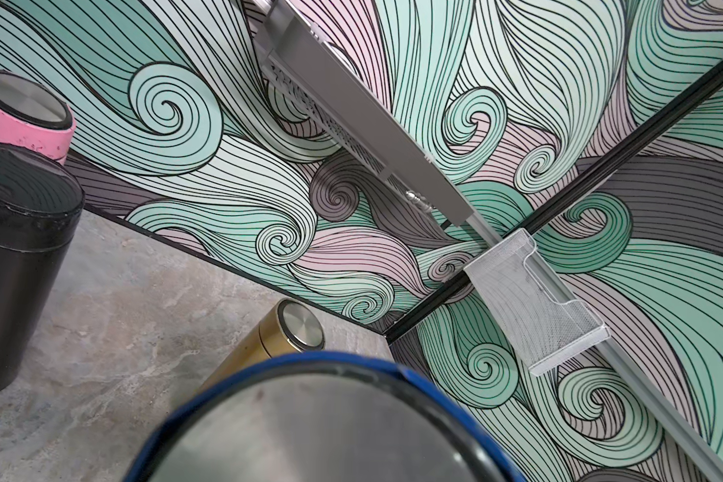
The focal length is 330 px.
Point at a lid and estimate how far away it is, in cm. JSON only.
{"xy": [16, 198], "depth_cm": 19.9}
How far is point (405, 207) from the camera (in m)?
0.730
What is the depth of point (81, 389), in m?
0.369
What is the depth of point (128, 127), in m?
0.499
